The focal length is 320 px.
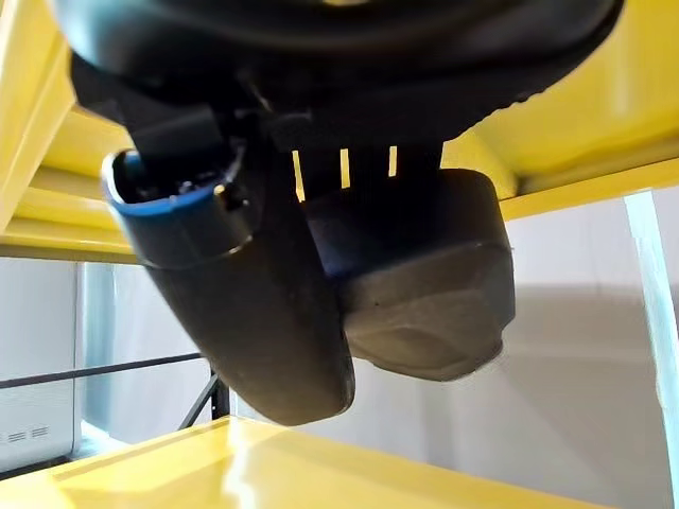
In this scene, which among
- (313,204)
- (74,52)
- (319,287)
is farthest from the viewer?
(313,204)

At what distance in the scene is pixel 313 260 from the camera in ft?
0.22

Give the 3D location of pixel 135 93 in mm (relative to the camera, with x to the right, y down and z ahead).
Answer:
(-31, -25, 49)

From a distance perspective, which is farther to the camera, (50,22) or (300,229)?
(50,22)

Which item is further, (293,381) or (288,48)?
(293,381)

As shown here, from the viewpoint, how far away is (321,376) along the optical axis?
0.08 metres

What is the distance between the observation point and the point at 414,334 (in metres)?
0.10

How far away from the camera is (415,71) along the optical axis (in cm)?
5.5

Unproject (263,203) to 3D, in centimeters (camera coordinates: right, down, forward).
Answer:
(-1.3, -1.0, 5.5)

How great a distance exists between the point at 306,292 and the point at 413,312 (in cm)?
3.7

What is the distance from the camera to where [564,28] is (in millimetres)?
50

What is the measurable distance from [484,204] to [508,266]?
0.76 inches

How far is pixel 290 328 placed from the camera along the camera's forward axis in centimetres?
6.6

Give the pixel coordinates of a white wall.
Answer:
(595, 350)

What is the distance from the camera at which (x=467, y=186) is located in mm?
96

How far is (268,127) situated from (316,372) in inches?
2.12

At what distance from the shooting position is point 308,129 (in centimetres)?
6.3

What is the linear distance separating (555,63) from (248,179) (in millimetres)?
57
